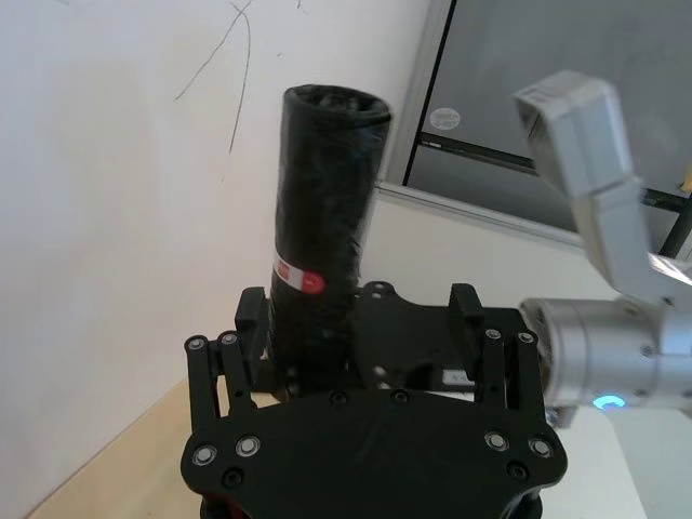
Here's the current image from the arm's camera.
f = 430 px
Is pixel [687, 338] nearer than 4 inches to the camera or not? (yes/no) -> no
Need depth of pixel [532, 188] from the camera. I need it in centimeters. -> 113.1 centimeters
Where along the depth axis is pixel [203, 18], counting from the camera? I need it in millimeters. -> 307 millimeters
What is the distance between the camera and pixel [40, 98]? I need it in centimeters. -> 21.4 centimeters
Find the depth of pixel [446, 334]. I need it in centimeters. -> 20.2 centimeters
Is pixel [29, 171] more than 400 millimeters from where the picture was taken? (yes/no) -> no
